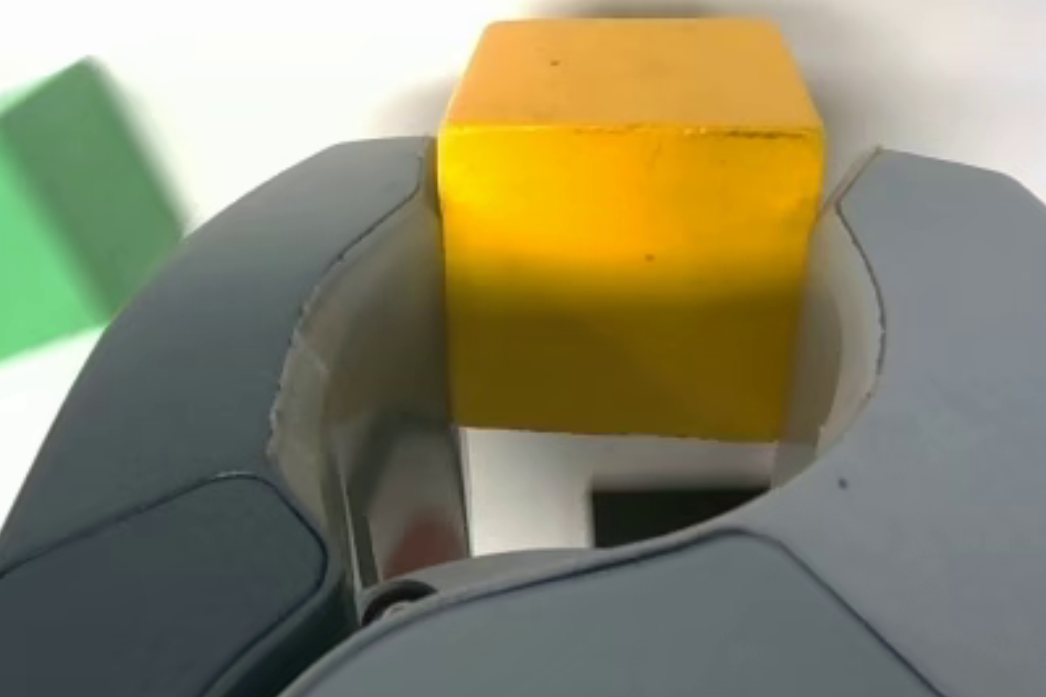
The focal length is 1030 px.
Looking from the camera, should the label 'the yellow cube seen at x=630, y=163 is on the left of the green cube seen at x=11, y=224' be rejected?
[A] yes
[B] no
[A] yes

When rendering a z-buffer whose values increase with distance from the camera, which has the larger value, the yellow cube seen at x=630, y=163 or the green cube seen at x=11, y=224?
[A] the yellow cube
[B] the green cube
[B] the green cube

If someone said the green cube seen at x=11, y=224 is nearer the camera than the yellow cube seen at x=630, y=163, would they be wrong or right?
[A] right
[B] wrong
[B] wrong

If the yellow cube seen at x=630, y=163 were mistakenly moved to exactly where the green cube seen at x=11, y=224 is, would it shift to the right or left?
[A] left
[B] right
[A] left

